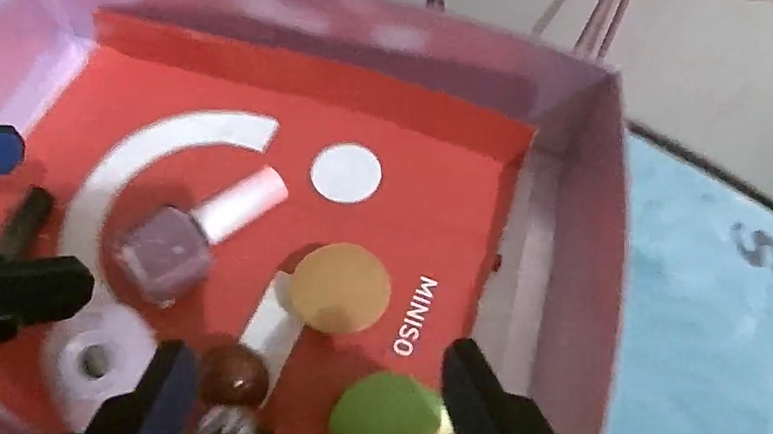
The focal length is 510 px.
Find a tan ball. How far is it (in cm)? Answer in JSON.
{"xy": [339, 289], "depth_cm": 19.3}
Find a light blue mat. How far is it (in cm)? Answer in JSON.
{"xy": [732, 350], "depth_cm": 18.8}
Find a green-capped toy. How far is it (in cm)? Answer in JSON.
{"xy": [387, 425], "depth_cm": 15.2}
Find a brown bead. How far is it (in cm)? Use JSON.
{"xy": [233, 375], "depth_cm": 17.1}
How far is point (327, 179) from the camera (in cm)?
23.7
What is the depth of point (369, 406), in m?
0.157
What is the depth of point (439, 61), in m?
0.221
